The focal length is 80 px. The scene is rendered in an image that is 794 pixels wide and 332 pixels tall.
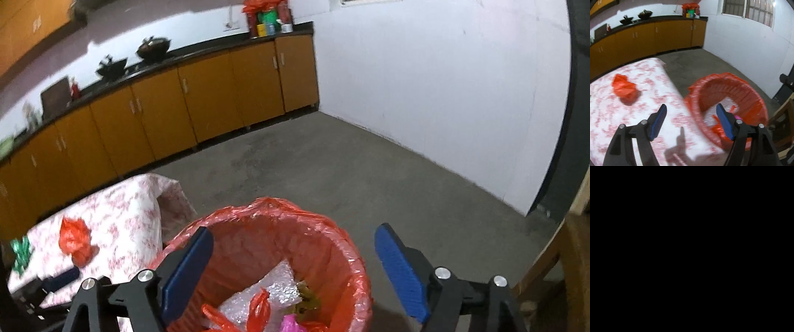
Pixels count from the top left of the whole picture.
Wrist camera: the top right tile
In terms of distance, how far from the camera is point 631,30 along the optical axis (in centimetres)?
93.0

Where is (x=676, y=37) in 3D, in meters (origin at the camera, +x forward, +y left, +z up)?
(1.508, 0.326, 0.925)

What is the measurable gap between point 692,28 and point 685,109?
1831 millimetres

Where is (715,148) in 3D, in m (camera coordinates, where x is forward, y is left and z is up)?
(0.133, -0.051, -0.139)

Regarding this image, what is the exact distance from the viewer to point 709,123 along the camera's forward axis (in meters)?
0.29

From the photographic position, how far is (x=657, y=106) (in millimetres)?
202

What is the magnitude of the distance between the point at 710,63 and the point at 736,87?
121.2 cm

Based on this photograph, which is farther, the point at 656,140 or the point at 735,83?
the point at 735,83

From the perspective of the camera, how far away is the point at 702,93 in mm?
268

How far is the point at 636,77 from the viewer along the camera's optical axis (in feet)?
0.91

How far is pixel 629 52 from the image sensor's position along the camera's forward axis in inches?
45.46

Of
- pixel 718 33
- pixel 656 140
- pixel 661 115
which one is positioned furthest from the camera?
pixel 718 33

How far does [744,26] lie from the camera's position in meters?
0.96

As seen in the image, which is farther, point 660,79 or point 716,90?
point 716,90

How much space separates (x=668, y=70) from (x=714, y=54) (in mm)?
1141

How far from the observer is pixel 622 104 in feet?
0.60

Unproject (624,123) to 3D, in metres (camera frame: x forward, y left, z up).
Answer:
(0.144, 0.173, -0.103)

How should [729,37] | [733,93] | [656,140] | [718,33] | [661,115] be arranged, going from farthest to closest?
[718,33] → [729,37] → [733,93] → [656,140] → [661,115]

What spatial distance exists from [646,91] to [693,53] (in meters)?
1.65

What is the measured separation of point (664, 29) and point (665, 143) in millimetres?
1668

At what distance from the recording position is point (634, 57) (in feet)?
4.18

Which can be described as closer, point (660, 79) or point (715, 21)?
point (660, 79)

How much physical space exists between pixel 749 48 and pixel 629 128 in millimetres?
1542
